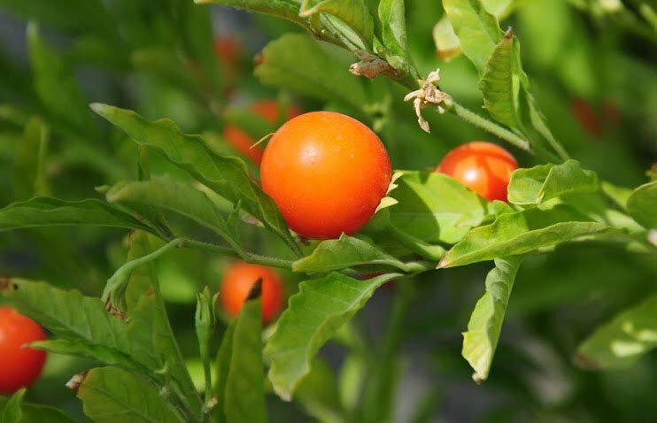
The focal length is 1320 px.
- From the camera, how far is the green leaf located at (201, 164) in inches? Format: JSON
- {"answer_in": 6.5}
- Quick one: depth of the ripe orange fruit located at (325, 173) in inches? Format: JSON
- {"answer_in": 6.4}
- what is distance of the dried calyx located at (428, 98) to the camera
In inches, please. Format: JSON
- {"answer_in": 6.4}
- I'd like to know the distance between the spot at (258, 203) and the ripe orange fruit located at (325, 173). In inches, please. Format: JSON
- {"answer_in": 0.4}
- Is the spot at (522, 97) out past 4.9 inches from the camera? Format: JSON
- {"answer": true}
